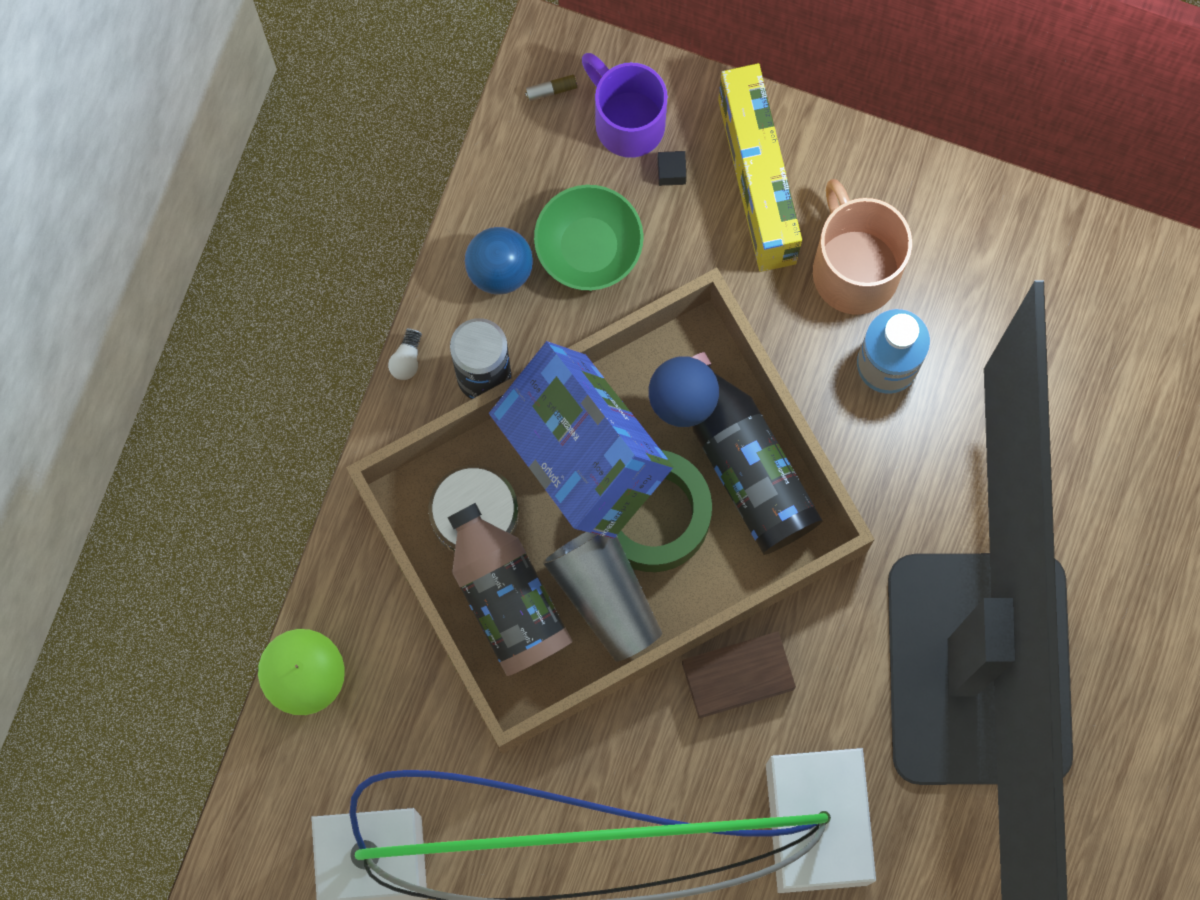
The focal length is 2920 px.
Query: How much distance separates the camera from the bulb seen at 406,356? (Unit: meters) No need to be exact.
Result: 2.8
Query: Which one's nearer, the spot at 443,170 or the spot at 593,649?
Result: spot at 593,649
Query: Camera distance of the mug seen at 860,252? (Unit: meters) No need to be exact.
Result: 2.9
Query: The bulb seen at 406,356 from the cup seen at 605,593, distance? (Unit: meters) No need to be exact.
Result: 0.3
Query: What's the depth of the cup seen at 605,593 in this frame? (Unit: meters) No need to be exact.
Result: 2.7
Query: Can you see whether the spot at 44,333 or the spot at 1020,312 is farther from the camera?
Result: spot at 44,333
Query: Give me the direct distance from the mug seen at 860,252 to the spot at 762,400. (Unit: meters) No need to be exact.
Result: 0.2
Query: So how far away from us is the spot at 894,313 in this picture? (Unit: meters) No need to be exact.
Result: 2.7
